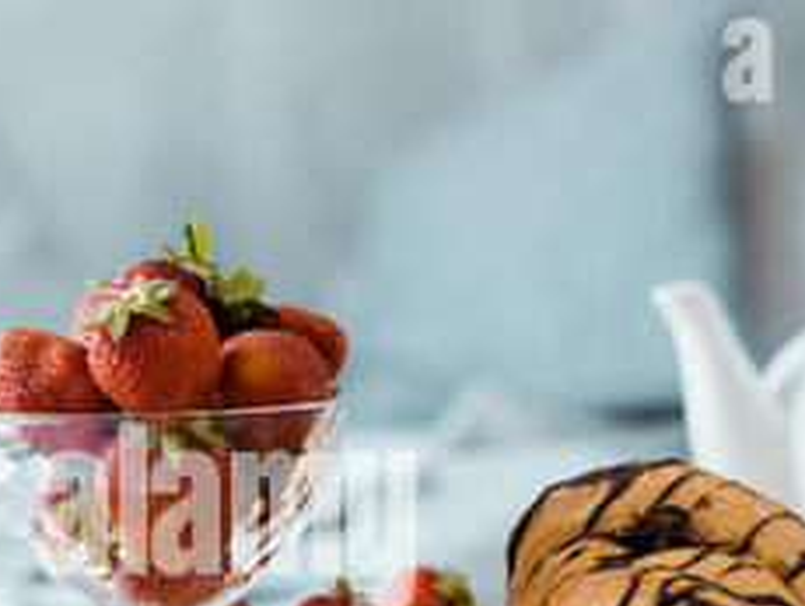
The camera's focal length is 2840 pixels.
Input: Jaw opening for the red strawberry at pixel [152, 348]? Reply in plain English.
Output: Probably around 3.4 cm.
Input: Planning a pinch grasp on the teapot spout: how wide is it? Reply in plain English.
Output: 2.8 cm, roughly.
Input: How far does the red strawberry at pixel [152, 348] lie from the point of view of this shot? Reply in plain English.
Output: 73.9 cm or so.
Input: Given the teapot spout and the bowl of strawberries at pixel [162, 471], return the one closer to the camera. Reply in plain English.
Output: It's the bowl of strawberries.
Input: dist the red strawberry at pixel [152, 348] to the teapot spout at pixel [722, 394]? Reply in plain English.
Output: Roughly 32.6 cm in a straight line.
